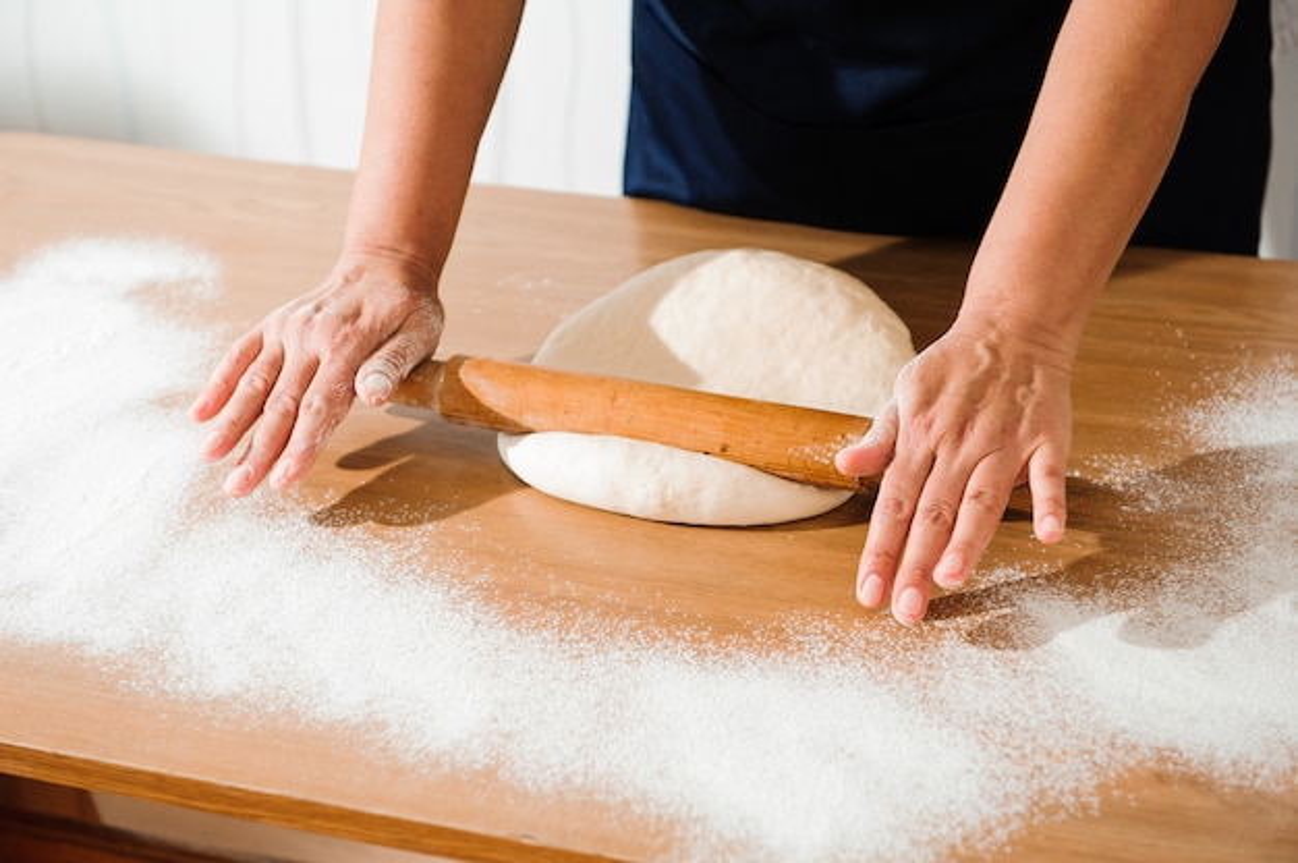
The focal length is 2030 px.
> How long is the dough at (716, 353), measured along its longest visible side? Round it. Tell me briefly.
Tip to tip, the dough at (716, 353) measures about 1 foot.
